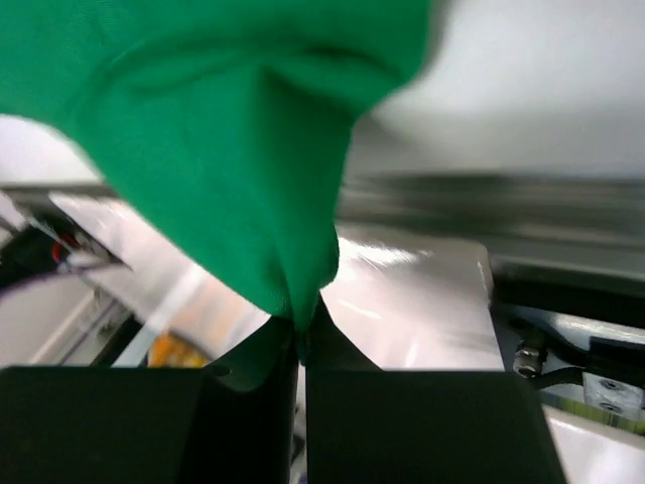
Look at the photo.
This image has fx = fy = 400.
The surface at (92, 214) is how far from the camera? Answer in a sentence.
The z-distance from the camera to the surface at (92, 214) is 35.9 cm.
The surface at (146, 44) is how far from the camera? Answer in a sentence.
The z-distance from the camera to the surface at (146, 44) is 11.7 cm.
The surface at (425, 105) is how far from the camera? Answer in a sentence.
The z-distance from the camera to the surface at (425, 105) is 10.0 cm.
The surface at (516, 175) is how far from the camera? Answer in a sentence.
The z-distance from the camera to the surface at (516, 175) is 10.3 cm.
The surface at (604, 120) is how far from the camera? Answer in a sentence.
The z-distance from the camera to the surface at (604, 120) is 8.1 cm.
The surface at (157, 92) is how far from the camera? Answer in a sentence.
The z-distance from the camera to the surface at (157, 92) is 12.5 cm.
